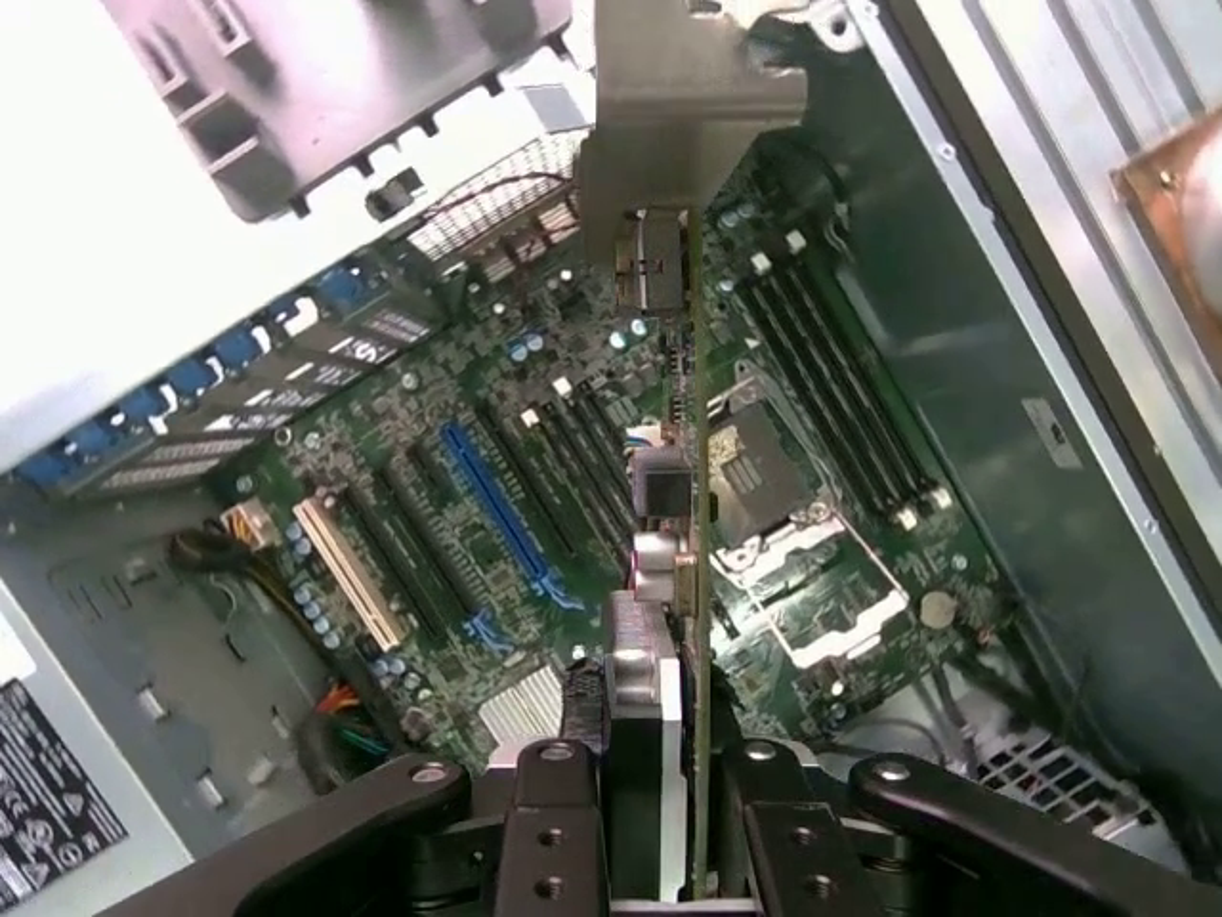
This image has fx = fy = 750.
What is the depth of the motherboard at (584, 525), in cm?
38.5
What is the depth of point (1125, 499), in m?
0.241
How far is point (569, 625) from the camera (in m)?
0.390
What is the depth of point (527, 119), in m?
0.228
